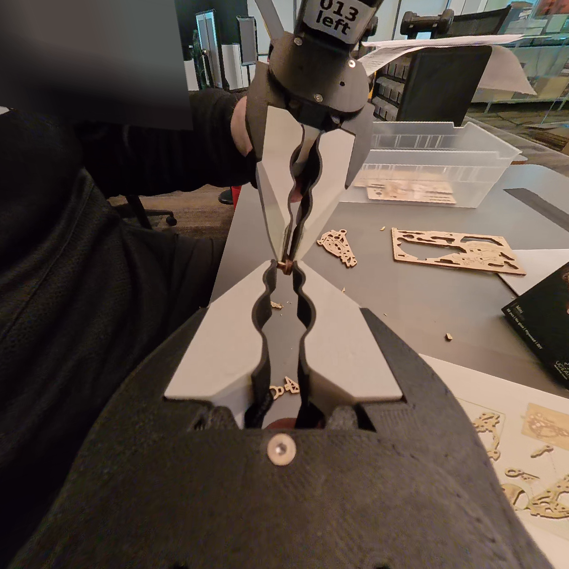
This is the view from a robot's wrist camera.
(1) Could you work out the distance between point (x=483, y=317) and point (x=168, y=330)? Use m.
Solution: Approx. 0.364 meters
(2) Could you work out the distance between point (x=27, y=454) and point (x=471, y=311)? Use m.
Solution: Approx. 0.409 meters
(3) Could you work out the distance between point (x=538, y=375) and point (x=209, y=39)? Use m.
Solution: Approx. 1.949 meters
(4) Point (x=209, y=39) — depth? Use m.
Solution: Approx. 1.337 meters
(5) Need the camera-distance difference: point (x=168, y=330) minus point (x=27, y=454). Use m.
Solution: Approx. 0.126 meters
